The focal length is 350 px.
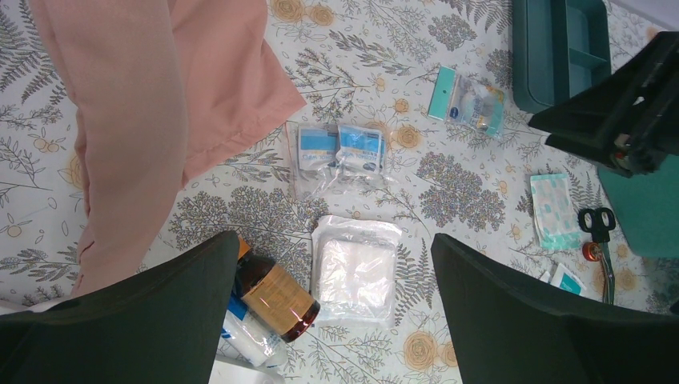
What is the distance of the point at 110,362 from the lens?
67 millimetres

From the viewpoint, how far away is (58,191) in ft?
0.967

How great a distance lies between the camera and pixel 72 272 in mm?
287

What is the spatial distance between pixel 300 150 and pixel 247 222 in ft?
0.305

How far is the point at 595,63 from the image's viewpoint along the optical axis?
20.10 inches

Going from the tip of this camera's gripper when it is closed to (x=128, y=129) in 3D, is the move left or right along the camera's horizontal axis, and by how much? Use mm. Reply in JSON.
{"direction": "left", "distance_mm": 84}

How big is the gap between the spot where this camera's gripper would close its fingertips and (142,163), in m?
0.097

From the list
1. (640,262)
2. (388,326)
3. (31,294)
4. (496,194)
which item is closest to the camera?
(31,294)

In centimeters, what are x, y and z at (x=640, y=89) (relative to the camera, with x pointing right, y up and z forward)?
(24.8, 8.8, 28.1)

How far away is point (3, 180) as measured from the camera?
0.286 meters

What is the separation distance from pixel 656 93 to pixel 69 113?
509 millimetres

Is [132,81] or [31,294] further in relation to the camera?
[31,294]

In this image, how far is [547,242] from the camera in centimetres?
43.5

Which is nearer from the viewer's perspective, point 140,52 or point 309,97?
point 140,52

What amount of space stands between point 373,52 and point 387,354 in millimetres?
343

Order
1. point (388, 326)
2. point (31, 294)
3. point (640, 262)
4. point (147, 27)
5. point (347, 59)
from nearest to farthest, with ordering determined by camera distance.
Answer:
1. point (147, 27)
2. point (31, 294)
3. point (388, 326)
4. point (347, 59)
5. point (640, 262)

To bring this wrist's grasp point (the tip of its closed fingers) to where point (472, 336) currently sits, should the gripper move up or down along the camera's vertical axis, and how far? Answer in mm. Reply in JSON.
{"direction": "down", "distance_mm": 25}

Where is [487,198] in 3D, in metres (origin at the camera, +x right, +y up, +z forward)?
(0.181, -0.004, 0.424)

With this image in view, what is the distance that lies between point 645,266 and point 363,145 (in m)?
0.452

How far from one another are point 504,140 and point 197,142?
0.373 metres

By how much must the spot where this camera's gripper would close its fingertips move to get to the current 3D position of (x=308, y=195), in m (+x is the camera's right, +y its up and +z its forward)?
(-0.032, 0.019, 0.210)

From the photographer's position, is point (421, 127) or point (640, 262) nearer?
point (421, 127)

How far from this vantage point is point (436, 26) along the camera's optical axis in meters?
0.452

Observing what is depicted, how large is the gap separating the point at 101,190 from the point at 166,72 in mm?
65

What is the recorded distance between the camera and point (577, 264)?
44.8cm

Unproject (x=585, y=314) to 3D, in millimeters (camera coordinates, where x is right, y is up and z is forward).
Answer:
(44, -22, 62)

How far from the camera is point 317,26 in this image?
1.312 ft
